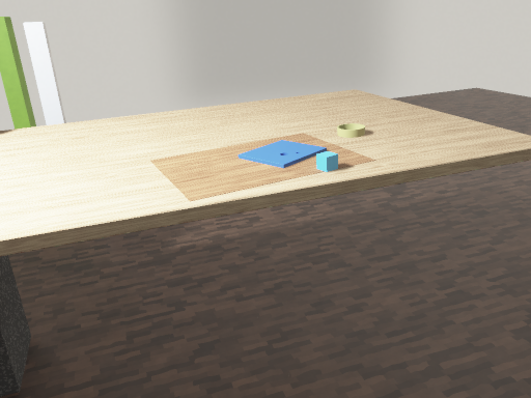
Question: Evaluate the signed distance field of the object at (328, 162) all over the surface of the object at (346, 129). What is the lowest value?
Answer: 24 cm.

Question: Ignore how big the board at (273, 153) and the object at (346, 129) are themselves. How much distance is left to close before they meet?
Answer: 13 cm.

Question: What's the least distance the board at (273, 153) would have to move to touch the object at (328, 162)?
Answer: 6 cm.

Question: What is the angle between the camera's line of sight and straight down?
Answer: 69°.

